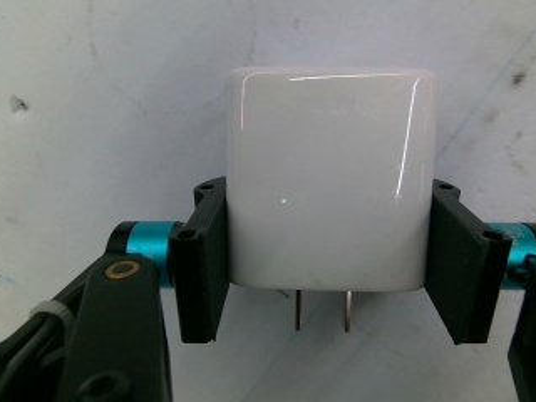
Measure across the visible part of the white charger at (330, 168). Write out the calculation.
Physical span ~ 4.5 cm
Edges: (330, 69), (330, 290)
Span in the image = 290 - 69 = 221 px
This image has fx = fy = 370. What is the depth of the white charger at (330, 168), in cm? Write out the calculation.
Depth = focal length * physical span / span in the image = 370 * 4.5 / 221 = 7.5 cm
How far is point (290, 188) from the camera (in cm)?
7.4
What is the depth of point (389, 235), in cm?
7.4
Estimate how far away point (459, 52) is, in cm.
10.4
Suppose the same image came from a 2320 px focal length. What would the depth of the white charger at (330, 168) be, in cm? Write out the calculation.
Depth = focal length * physical span / span in the image = 2320 * 4.5 / 221 = 47.2 cm
